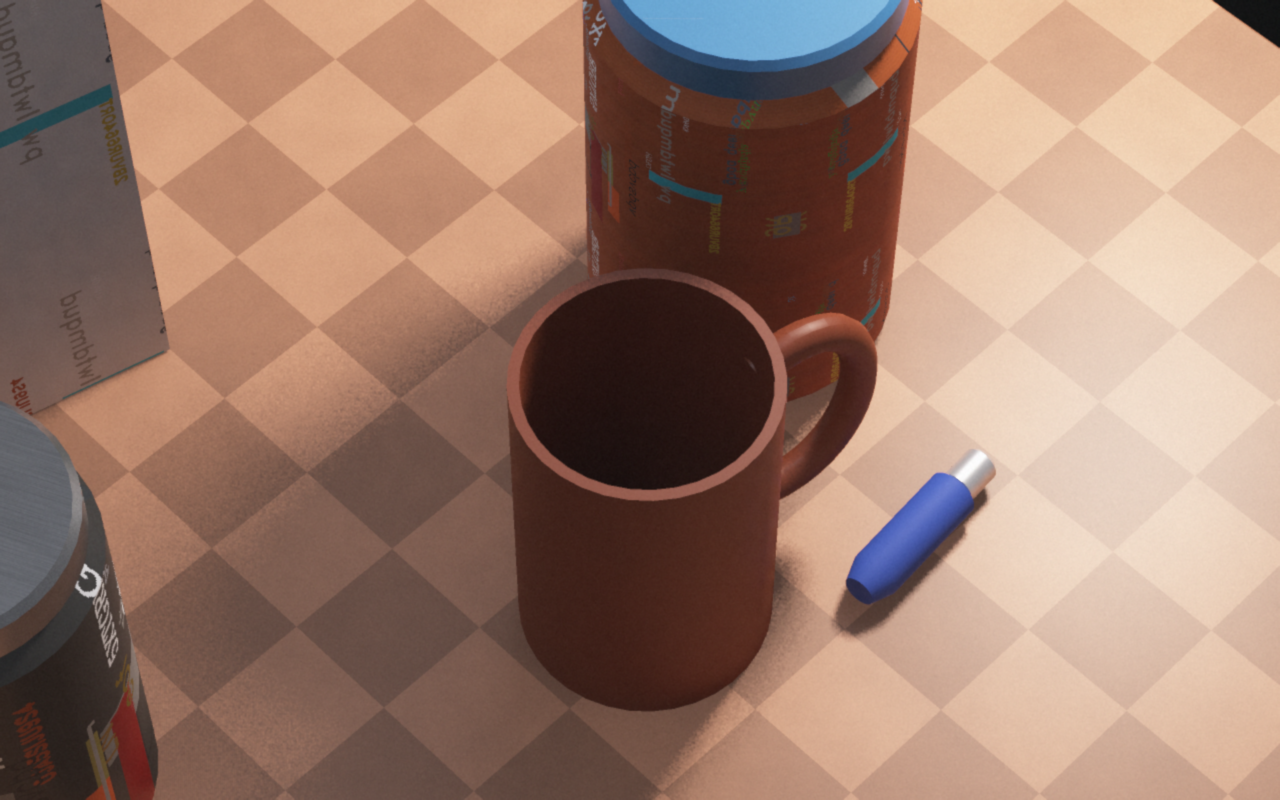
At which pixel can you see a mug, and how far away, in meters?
[656, 422], 0.903 meters

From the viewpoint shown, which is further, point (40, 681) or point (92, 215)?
point (92, 215)

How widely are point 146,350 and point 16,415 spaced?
166mm

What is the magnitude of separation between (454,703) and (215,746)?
0.06 meters

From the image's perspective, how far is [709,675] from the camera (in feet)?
2.93

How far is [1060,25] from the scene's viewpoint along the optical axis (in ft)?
3.38

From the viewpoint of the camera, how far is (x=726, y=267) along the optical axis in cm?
89.3

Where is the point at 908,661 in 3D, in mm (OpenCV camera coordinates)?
(72, 70, 909)

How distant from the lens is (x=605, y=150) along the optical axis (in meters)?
0.89

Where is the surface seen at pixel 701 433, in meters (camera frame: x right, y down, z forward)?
(0.016, 0.009, 0.902)

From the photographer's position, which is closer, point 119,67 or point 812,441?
point 812,441

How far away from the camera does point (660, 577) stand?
0.84 m

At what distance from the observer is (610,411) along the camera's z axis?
0.90m

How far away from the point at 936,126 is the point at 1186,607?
0.17 meters

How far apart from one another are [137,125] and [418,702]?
0.702 ft

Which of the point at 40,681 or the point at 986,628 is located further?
the point at 986,628

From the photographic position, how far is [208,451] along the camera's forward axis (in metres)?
0.94

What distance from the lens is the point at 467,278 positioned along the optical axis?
0.98 m
